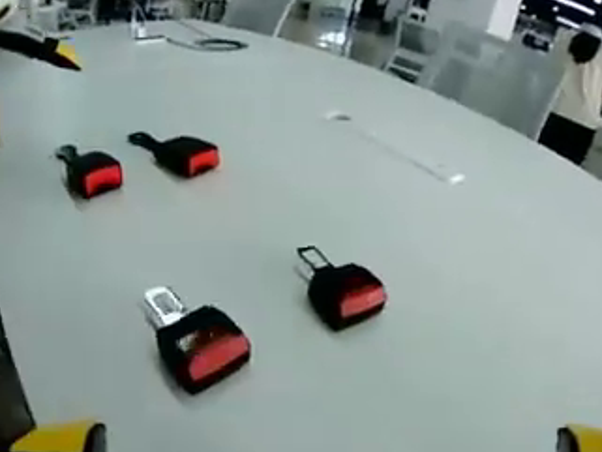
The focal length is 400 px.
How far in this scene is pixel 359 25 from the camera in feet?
19.347

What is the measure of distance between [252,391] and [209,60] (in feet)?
3.200

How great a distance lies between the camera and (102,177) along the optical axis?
0.380m

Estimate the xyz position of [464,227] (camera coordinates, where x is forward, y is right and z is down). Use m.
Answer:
(0.466, 0.202, 0.000)

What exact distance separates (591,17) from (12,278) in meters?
7.349

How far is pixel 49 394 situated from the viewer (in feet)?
0.668

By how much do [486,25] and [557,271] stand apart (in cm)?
480.6

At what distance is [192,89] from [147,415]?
68.3 centimetres

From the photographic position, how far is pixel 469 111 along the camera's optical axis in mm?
1047

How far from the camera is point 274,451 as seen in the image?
0.208m

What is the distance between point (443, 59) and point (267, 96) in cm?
68.8

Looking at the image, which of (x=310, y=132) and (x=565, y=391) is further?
(x=310, y=132)

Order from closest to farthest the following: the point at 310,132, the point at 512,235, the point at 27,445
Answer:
the point at 27,445 → the point at 512,235 → the point at 310,132

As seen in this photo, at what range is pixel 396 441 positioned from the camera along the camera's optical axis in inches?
8.81

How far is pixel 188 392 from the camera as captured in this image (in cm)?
22.3

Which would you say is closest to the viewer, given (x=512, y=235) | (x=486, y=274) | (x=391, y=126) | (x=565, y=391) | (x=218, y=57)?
(x=565, y=391)

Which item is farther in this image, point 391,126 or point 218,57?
point 218,57

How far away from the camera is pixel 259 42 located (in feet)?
4.540

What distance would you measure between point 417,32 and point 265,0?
6.188 feet

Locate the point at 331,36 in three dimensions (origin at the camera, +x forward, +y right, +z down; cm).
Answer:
(573.5, 44.8, -297.9)

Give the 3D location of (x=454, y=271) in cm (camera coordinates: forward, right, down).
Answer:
(38.7, 15.8, 4.5)

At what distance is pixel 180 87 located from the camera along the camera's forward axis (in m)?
0.757

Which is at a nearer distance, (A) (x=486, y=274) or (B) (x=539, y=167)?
(A) (x=486, y=274)
